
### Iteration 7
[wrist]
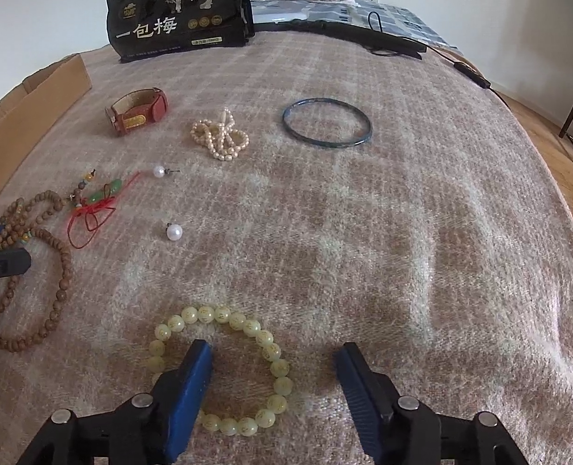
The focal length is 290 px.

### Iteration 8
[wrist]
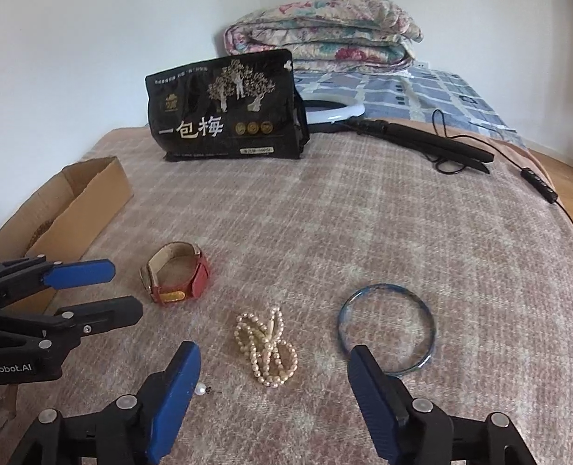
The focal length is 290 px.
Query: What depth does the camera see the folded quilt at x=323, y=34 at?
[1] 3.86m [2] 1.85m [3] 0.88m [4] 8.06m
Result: 3
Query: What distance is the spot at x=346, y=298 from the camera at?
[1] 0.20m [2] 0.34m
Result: 1
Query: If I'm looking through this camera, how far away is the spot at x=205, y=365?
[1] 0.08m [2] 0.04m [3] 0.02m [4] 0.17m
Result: 4
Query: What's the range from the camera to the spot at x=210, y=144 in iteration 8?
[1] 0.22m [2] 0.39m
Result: 2
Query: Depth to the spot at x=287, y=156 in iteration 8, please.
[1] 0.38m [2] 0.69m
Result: 1
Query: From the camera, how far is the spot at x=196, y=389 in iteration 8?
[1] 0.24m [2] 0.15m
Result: 2
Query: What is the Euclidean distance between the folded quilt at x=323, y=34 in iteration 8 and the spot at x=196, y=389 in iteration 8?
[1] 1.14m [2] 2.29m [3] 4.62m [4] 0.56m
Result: 1
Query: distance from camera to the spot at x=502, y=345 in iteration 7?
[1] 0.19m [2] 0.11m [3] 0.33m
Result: 2
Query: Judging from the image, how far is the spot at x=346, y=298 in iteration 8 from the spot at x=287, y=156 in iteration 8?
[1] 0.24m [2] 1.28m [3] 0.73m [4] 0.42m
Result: 1
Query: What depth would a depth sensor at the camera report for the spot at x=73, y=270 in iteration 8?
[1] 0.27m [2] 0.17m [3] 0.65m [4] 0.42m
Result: 2
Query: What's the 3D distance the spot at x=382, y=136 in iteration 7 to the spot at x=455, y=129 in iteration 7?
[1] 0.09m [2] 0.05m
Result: 1
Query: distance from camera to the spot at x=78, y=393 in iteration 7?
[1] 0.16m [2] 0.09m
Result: 2
